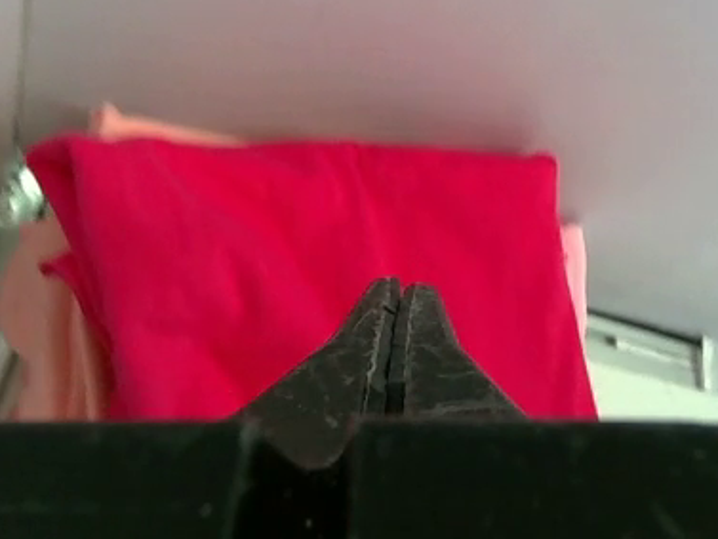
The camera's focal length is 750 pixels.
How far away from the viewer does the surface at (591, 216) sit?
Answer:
15.9 in
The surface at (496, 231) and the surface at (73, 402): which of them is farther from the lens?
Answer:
the surface at (496, 231)
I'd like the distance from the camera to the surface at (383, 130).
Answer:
14.0 in
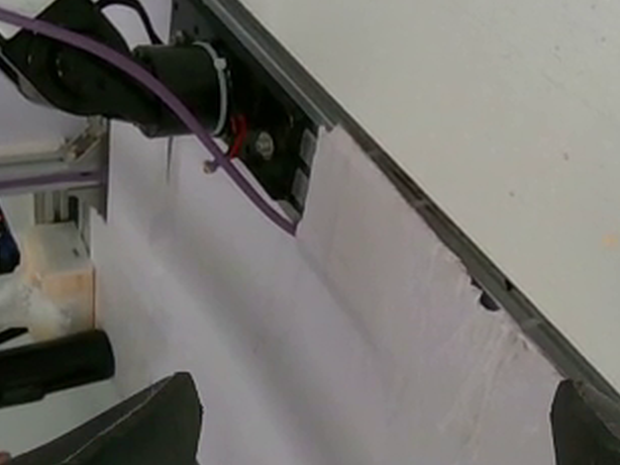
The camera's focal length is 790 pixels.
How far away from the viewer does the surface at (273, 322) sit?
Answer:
24.3 in
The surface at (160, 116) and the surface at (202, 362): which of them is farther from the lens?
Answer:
the surface at (202, 362)
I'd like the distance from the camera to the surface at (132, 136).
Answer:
32.7 in
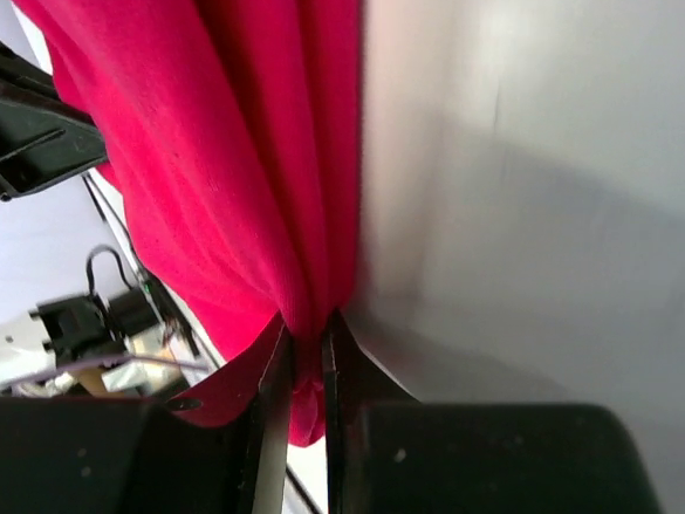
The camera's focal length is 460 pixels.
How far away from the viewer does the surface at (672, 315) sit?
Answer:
2.6 in
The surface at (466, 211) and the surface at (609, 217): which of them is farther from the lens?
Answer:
the surface at (466, 211)
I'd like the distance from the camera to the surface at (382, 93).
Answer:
3.7 in
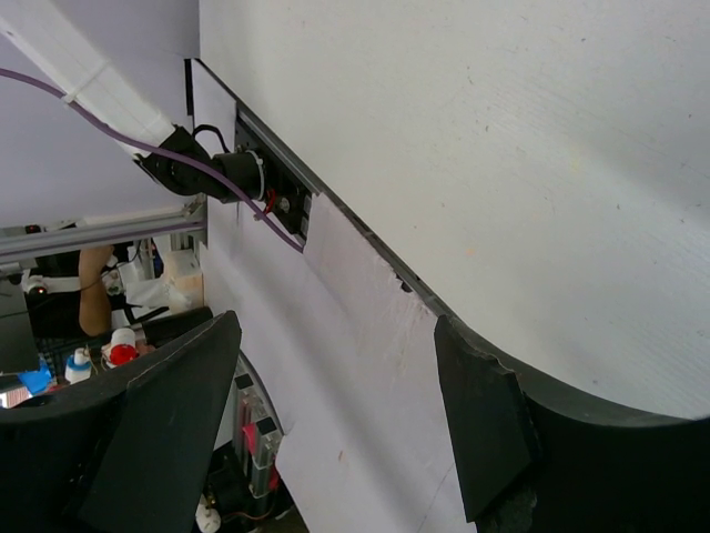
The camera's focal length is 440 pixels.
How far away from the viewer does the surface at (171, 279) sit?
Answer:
39.4 in
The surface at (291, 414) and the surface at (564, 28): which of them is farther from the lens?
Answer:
the surface at (291, 414)
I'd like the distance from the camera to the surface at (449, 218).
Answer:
12.7 in
